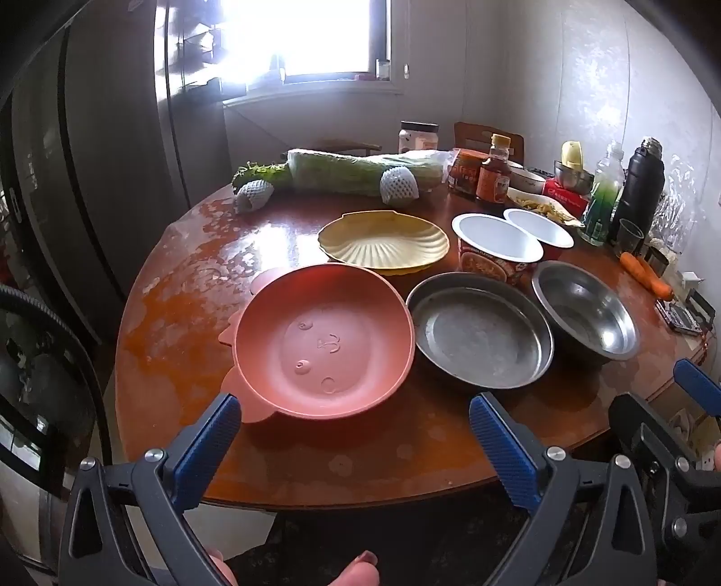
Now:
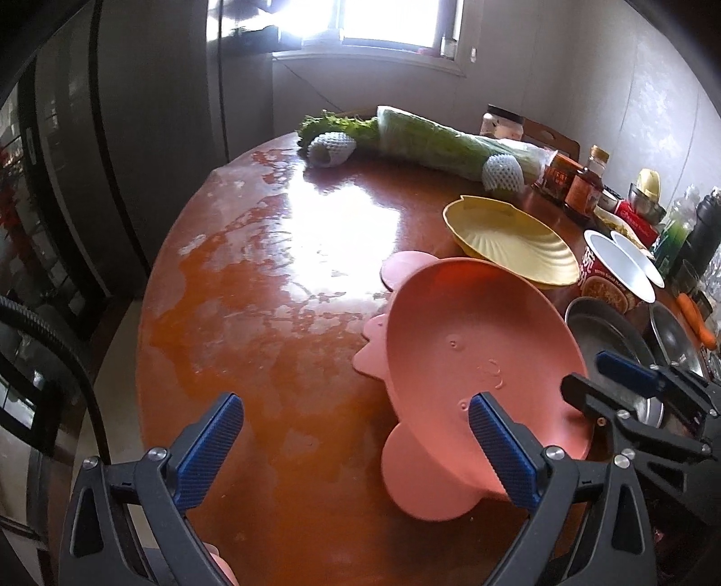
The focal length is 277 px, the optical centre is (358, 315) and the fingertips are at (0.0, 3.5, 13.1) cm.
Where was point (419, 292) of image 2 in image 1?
[276, 293]
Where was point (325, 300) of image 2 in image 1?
[226, 309]
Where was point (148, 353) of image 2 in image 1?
[121, 354]
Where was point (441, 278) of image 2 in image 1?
[293, 282]
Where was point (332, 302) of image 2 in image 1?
[230, 310]
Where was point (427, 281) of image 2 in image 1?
[284, 285]
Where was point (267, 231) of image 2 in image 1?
[198, 269]
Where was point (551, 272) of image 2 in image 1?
[426, 259]
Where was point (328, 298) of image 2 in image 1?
[228, 308]
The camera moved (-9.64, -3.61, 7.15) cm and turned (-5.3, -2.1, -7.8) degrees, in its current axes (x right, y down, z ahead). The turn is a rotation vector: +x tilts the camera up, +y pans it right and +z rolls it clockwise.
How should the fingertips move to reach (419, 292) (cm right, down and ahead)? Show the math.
In image 1: (276, 293)
Lens distortion: small
Corrected for the turn = (276, 293) rotated by (5.3, 2.1, 7.8) degrees = (291, 257)
Parallax in x = 291 - 419 = -128 px
Pixels from centre = 291 - 358 = -67 px
Depth = (focal length · move right - pixels from centre · move ahead) / parallax = (277 · (-9.64) - (-67) · 7.15) / (-128) = (-2670.28 - (-479.05)) / (-128) = -2191.23 / (-128) = 17.1 cm
Right of the camera = (x - centre x) · depth / focal length = (419 - 358) · 17.1 / 277 = 3.8 cm
Down from the camera = (y - centre y) · depth / focal length = (292 - 315) · 17.1 / 277 = -1.4 cm
Offset = (right, down, depth) - fingertips = (3.8, -1.4, 17.1) - (0.0, 3.5, 13.1) = (3.8, -4.9, 4.0) cm
Between the fingers? no
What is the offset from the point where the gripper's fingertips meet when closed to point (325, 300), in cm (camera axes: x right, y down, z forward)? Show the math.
In image 1: (226, 309)
Lens distortion: too large to triangulate
Depth ≈ 18.4 cm
Right of the camera = (x - centre x) · depth / focal length = (325 - 358) · 18.4 / 277 = -2.2 cm
Down from the camera = (y - centre y) · depth / focal length = (300 - 315) · 18.4 / 277 = -1.0 cm
Offset = (right, down, depth) - fingertips = (-2.2, -1.0, 18.4) - (0.0, 3.5, 13.1) = (-2.2, -4.5, 5.3) cm
Between the fingers? no
